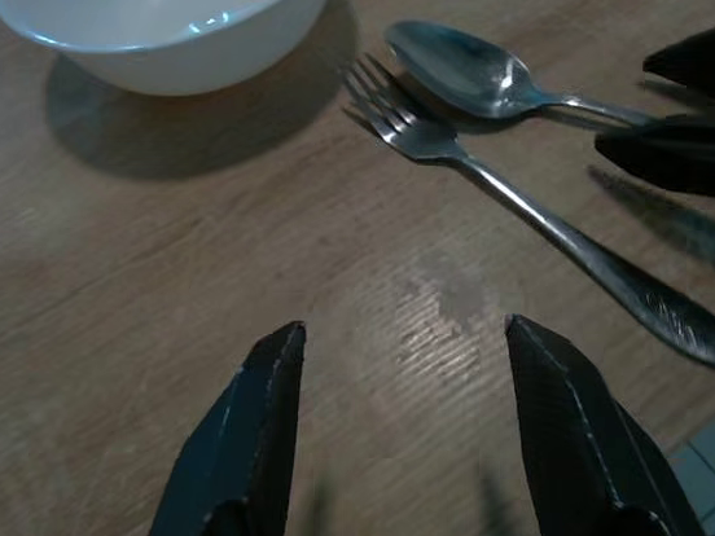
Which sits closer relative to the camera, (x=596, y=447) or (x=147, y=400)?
(x=596, y=447)

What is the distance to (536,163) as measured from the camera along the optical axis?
7.77 inches

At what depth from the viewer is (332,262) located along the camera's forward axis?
0.19 meters

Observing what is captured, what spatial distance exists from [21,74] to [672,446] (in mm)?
311

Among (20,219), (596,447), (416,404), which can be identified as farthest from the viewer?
(20,219)

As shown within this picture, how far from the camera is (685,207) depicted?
0.18 metres

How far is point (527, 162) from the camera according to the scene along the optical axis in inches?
7.80

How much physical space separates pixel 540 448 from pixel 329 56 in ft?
0.65

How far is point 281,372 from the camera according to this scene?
87mm

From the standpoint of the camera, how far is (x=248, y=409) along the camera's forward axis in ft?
0.25

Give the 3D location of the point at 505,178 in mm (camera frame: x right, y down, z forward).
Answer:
(54, -33, 196)

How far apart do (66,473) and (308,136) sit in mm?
144

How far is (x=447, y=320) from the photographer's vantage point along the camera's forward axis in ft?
0.56

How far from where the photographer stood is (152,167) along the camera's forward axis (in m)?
0.22

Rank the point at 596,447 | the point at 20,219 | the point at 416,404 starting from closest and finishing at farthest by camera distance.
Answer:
1. the point at 596,447
2. the point at 416,404
3. the point at 20,219

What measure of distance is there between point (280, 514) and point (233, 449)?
19mm

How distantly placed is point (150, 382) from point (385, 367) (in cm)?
7.6

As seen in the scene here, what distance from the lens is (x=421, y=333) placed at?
169 millimetres

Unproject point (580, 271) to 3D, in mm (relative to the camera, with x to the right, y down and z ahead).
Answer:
(73, 1, 173)

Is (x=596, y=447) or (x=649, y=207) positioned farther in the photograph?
(x=649, y=207)

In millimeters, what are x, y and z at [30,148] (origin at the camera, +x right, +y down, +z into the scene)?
(-143, -52, 233)

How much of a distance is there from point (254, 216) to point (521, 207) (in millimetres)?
96
